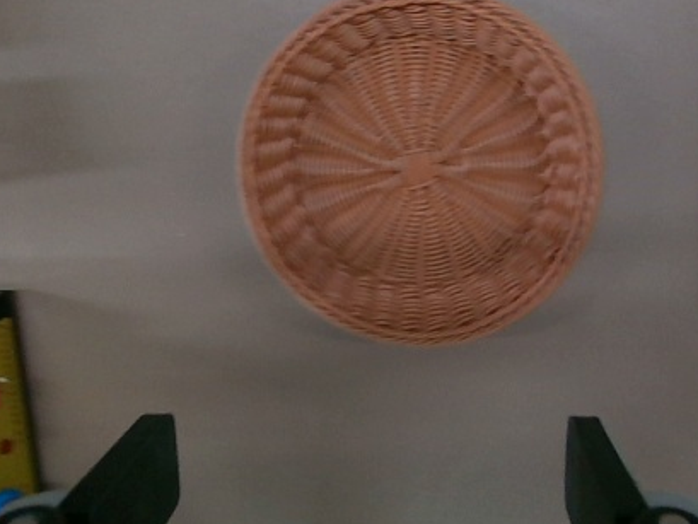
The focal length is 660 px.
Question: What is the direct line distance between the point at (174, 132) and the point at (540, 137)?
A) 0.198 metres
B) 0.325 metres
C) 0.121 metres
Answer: B)

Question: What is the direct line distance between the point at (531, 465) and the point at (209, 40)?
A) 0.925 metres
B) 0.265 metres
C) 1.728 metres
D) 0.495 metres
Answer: D)

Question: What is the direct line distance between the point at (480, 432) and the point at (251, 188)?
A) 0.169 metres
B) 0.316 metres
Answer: B)

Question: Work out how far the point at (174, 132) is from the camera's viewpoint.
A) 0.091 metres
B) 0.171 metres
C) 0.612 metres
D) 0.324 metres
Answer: C)

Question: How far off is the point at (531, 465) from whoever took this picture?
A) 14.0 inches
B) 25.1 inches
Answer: B)

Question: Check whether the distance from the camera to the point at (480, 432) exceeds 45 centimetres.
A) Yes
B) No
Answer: A)

